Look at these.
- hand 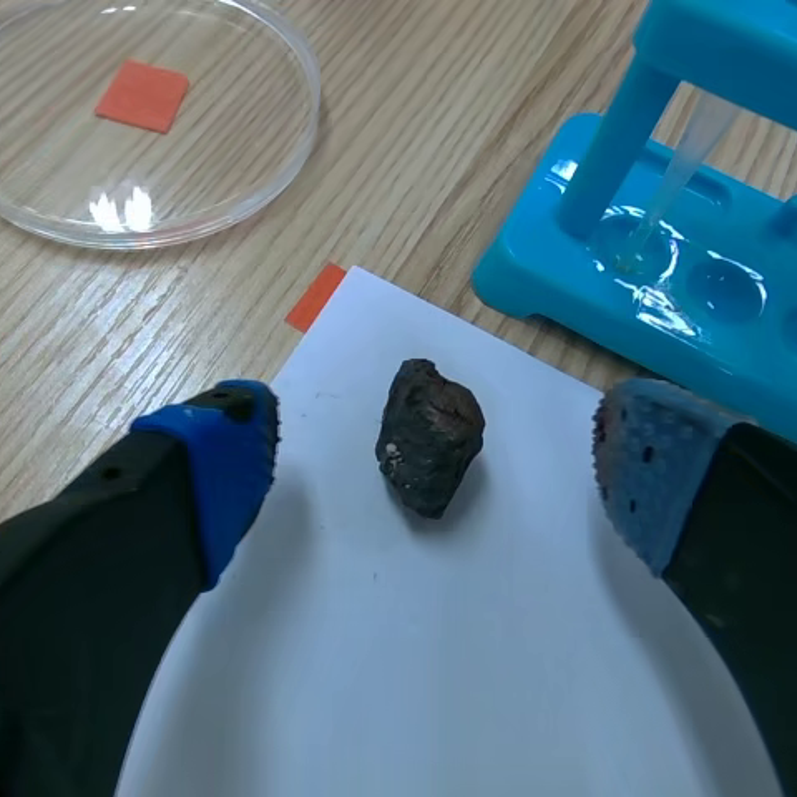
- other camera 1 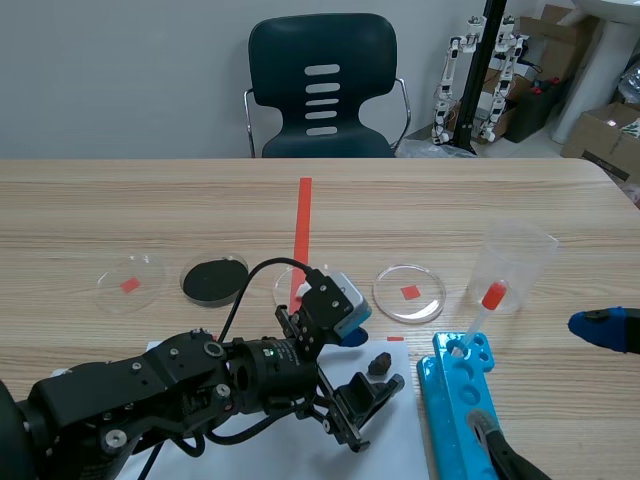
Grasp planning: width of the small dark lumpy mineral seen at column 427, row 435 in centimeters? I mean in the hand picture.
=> 1.9 centimeters
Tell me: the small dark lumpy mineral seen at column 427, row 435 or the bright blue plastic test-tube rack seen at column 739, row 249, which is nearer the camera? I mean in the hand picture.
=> The small dark lumpy mineral
